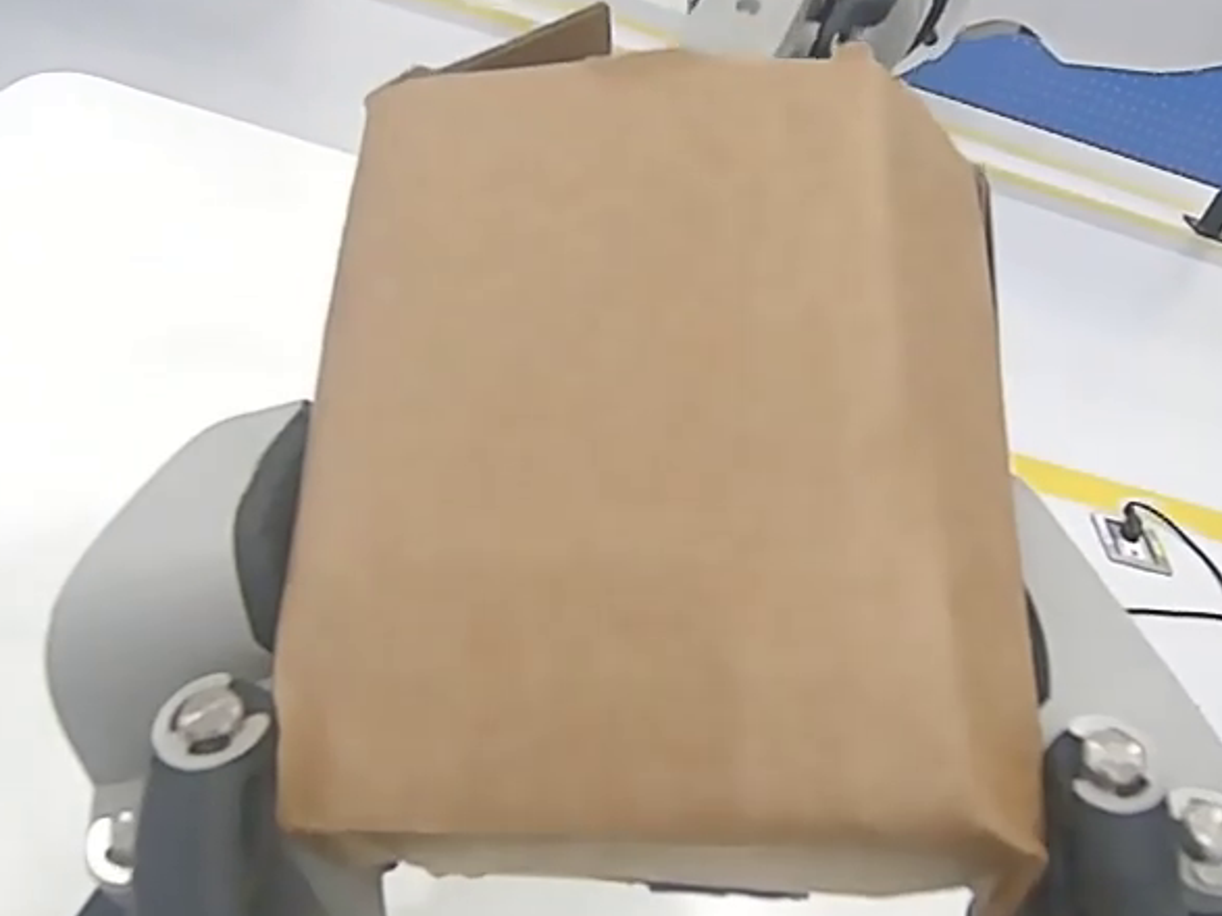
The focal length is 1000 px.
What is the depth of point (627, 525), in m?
0.089
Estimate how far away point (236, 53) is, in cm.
216.2
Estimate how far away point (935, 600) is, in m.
0.086
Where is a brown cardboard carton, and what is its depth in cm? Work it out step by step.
Pixel: (654, 567)
Endpoints: (313, 420), (1007, 489)
Apparent size = sqrt((1007 - 313)^2 + (489 - 420)^2) = 697 px
Actual size ≈ 6.7 cm
Depth = focal length * actual size / apparent size = 1000 * 6.7 / 697 = 9.6 cm
